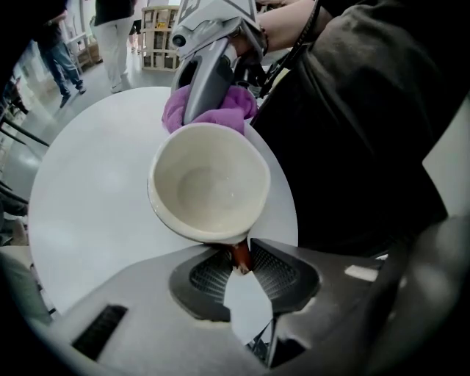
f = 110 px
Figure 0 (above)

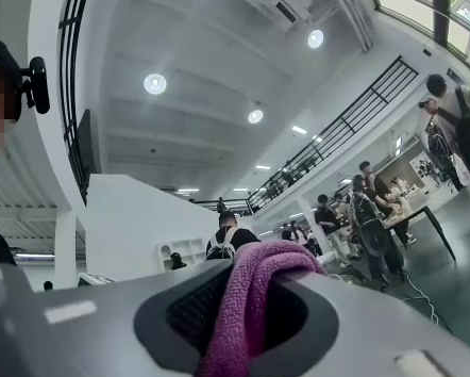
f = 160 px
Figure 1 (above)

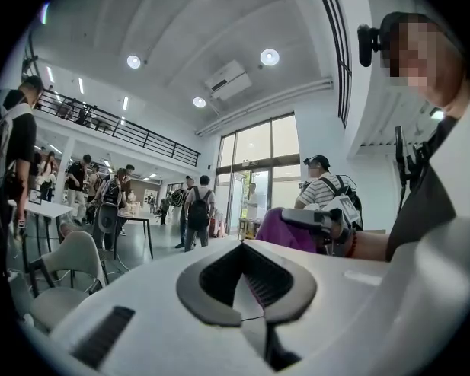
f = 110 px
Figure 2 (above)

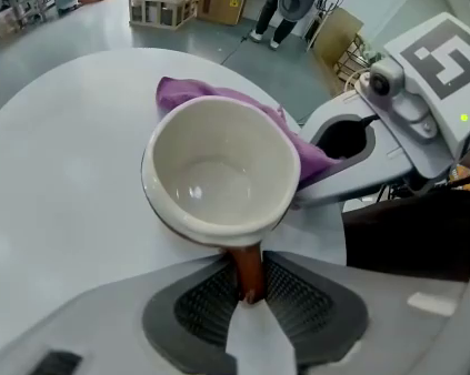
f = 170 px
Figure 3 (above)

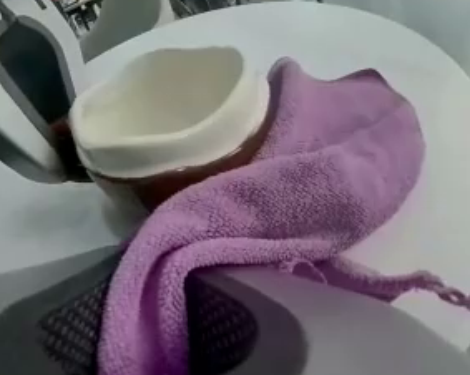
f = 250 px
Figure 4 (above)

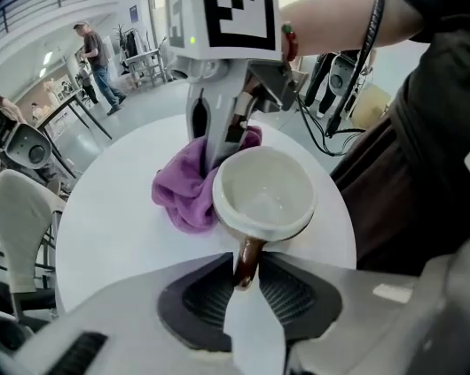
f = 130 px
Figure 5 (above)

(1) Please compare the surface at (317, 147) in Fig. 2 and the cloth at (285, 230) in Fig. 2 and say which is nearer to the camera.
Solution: The cloth at (285, 230) in Fig. 2.
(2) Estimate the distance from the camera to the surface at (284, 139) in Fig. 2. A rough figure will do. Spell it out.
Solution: Three hundred thirty-three centimetres.
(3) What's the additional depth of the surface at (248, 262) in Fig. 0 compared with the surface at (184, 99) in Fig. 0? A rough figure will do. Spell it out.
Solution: Two centimetres.
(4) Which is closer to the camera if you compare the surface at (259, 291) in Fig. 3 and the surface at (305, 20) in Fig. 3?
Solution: The surface at (259, 291) in Fig. 3.
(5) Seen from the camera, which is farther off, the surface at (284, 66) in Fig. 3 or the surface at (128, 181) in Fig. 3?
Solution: The surface at (284, 66) in Fig. 3.
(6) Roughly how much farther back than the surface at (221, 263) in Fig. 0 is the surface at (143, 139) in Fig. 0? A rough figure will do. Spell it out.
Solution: Three centimetres.
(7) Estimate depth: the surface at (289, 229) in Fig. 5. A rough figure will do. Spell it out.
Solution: Ten centimetres.
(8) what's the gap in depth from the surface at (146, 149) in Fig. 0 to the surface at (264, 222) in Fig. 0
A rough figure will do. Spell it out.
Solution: Four centimetres.
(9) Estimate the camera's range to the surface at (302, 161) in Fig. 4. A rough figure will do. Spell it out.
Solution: Twelve centimetres.
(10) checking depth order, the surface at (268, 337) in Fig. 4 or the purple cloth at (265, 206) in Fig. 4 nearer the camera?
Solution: The surface at (268, 337) in Fig. 4.
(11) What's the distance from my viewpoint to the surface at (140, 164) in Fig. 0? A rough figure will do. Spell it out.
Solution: Eleven centimetres.
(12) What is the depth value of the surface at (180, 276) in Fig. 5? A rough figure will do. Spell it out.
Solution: Six centimetres.
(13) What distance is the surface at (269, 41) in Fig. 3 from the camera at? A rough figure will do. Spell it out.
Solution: One hundred sixty-eight centimetres.
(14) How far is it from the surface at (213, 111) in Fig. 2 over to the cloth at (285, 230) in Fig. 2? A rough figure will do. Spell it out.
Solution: Five hundred fifty-three centimetres.
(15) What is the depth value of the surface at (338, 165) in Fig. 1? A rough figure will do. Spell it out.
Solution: Four hundred nine centimetres.
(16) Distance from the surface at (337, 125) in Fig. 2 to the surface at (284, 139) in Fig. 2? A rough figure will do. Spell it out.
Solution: One hundred fifty-nine centimetres.
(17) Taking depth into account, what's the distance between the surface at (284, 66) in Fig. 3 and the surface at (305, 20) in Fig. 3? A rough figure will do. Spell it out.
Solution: One hundred thirty-four centimetres.
